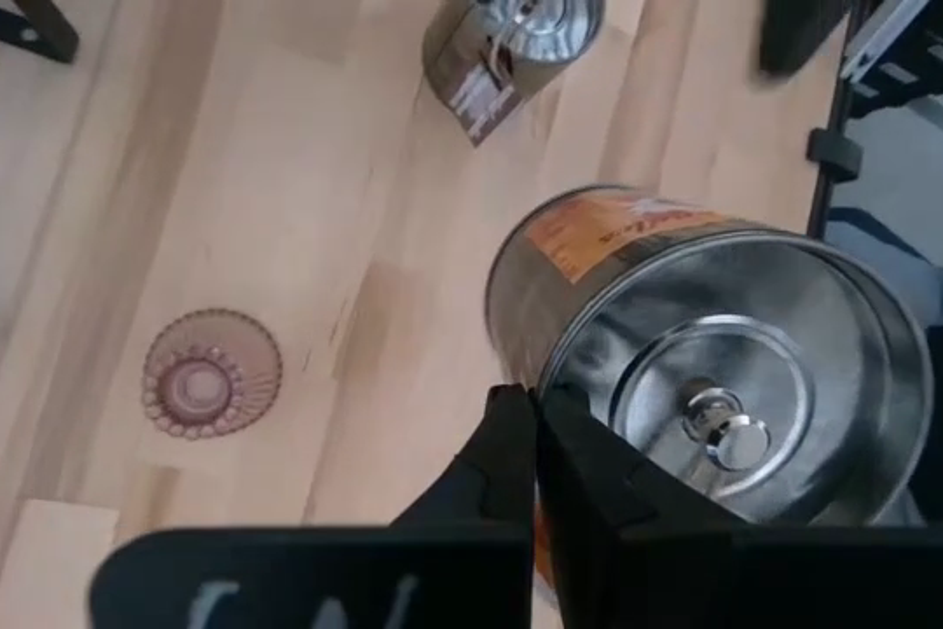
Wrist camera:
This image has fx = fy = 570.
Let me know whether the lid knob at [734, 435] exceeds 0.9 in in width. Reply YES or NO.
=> NO
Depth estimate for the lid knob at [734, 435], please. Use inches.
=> 4.2 in
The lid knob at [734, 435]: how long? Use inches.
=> 0.8 in
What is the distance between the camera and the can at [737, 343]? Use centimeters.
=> 11.0 cm
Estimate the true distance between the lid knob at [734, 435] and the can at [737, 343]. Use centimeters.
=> 1.8 cm
